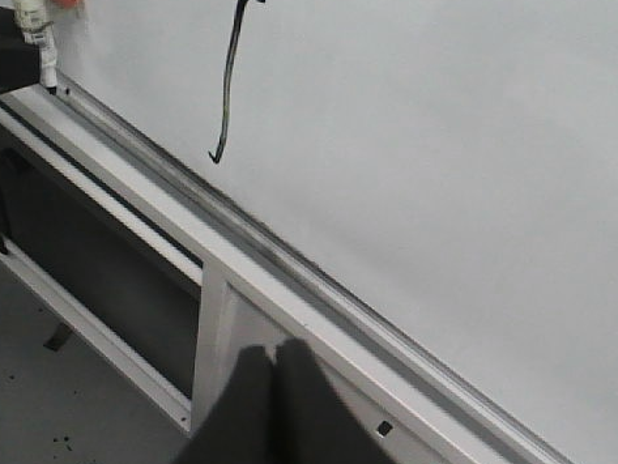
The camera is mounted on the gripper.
(1) So how far away from us is pixel <199, 122> in this picture?
Solution: 31.2 cm
(2) If you stretched a string from pixel <199, 122> straight to pixel <225, 182>, how long would it be?
Solution: 3.6 cm
(3) Which is further off, pixel <486, 411> or pixel <430, 107>?
Solution: pixel <486, 411>
(4) Compute the depth of pixel <463, 24> in camera coordinates.
Solution: 19.4 cm
(5) What's the camera's distance to pixel <555, 381>?
Solution: 26.2 cm
(6) Estimate the distance from the camera to pixel <216, 462>.
Solution: 7.5 cm
(7) What's the depth to pixel <225, 182>?
Solution: 33.1 cm
